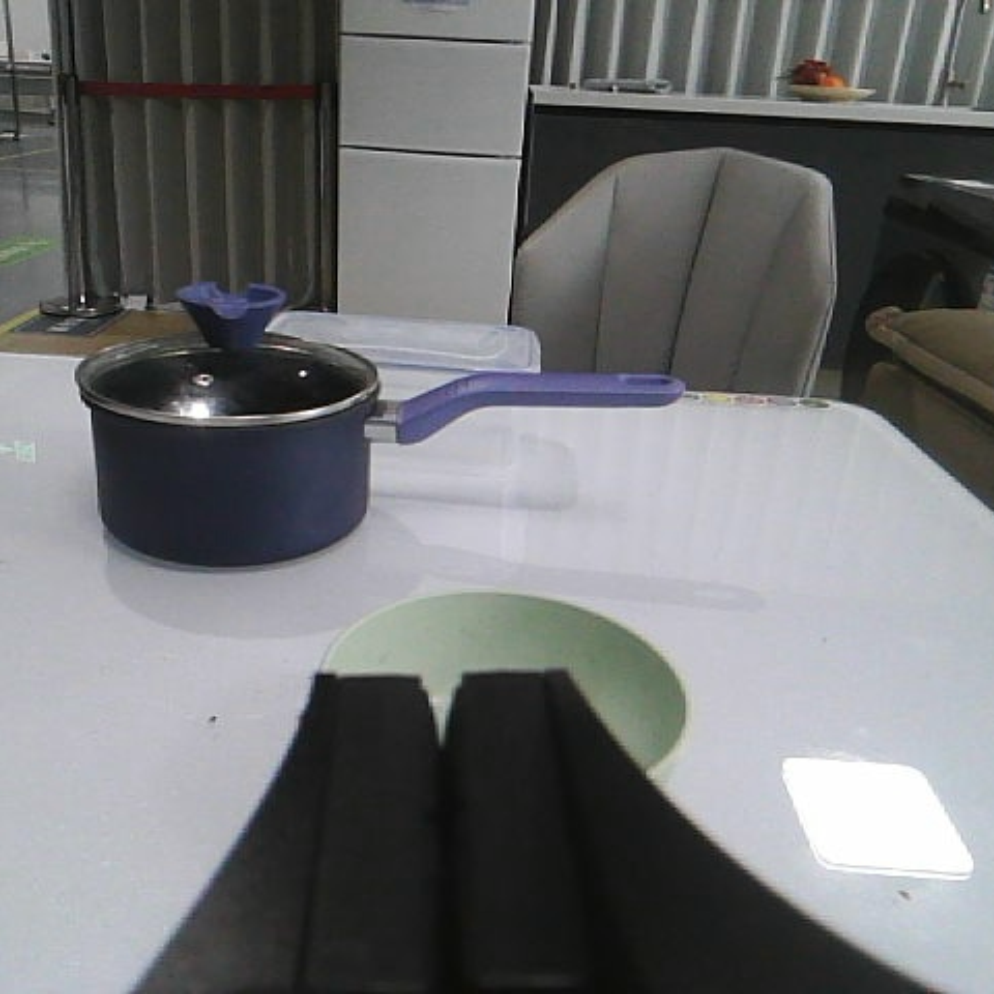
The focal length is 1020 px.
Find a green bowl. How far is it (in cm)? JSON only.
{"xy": [444, 636], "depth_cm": 43.5}
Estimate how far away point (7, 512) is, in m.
0.619
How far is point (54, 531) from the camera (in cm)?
59.8
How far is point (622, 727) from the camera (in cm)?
39.9
